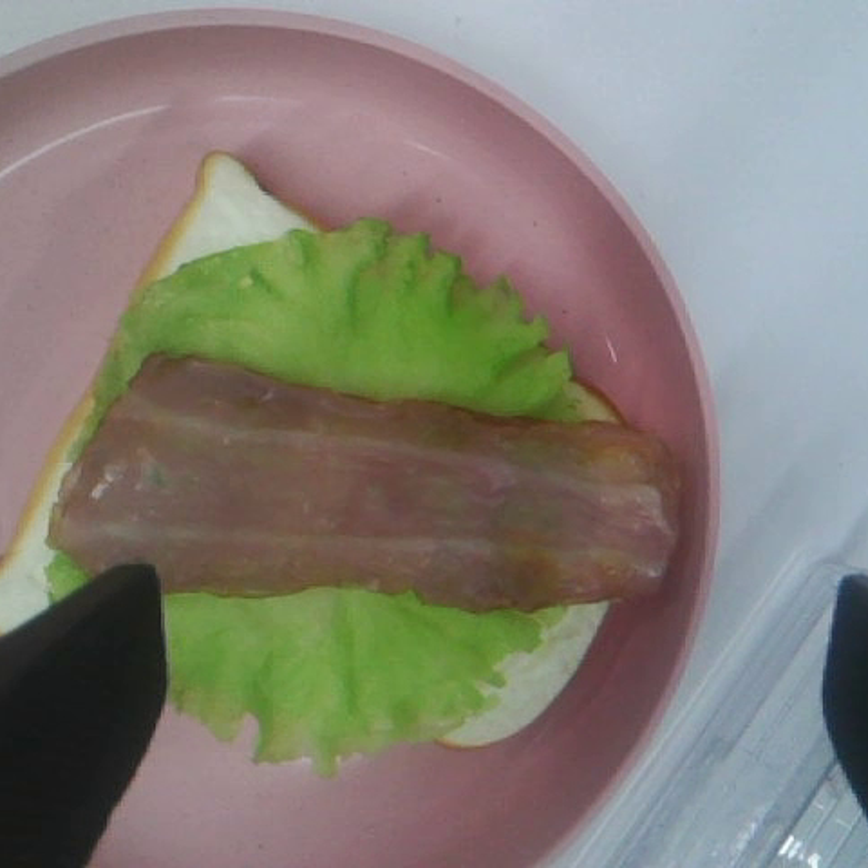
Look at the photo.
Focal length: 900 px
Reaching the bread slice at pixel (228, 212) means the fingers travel 2.2 inches to the left, 1.6 inches up and 3.6 inches forward.
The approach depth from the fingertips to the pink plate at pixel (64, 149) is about 3.8 inches.
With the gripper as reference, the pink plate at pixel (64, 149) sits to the left.
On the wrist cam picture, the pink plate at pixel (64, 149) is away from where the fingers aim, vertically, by 2.1 inches up.
